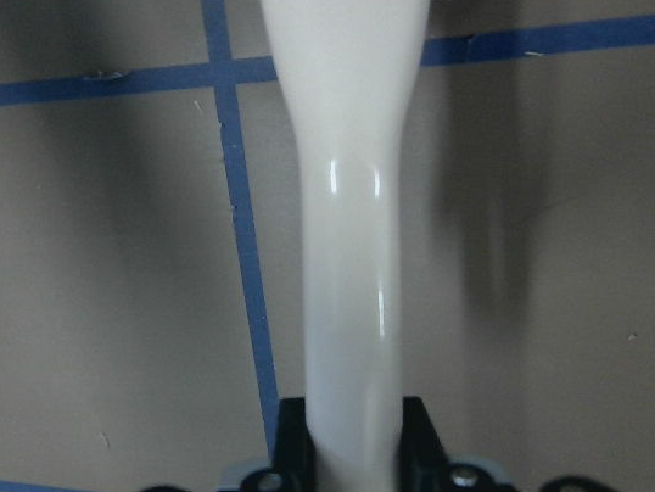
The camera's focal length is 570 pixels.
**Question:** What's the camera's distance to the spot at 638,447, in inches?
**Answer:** About 9.9in.

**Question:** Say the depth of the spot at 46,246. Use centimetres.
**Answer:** It's roughly 27.7cm from the lens.

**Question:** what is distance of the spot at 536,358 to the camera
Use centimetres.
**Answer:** Close to 24.7cm.

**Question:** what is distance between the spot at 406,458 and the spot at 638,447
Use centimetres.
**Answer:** About 16.6cm apart.

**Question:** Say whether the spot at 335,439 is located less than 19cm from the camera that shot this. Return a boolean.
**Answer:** true

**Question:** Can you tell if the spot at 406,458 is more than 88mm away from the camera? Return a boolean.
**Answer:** true

